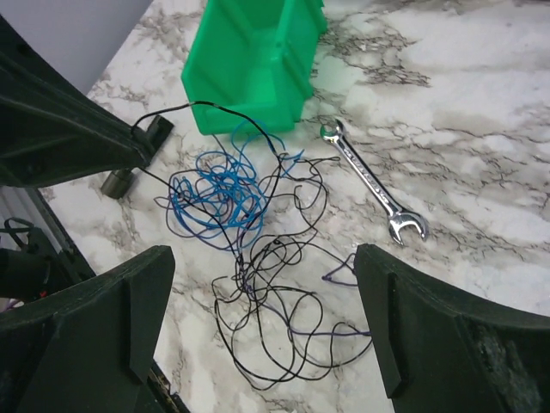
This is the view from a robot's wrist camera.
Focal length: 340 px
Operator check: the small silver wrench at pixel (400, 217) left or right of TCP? Right.
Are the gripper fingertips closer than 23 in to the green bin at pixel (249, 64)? Yes.
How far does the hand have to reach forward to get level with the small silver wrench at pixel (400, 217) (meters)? Roughly 0.092 m.
